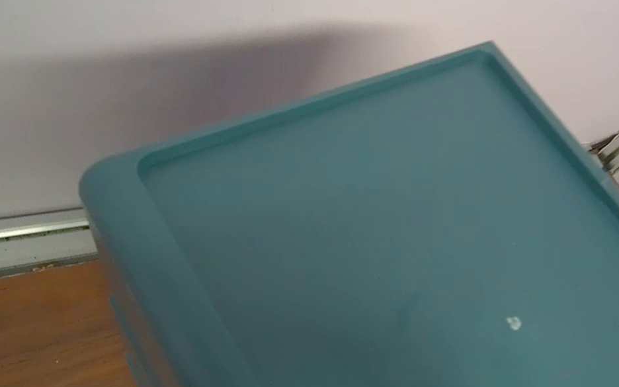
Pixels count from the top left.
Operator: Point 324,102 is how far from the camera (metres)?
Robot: Estimated at 0.157 m.
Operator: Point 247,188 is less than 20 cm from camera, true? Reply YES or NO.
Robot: YES
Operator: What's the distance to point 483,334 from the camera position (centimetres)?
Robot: About 13.2 cm.
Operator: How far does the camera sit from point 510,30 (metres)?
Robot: About 0.346 m.
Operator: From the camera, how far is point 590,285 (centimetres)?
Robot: It's about 15.2 cm away.
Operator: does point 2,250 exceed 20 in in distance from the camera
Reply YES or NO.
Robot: NO
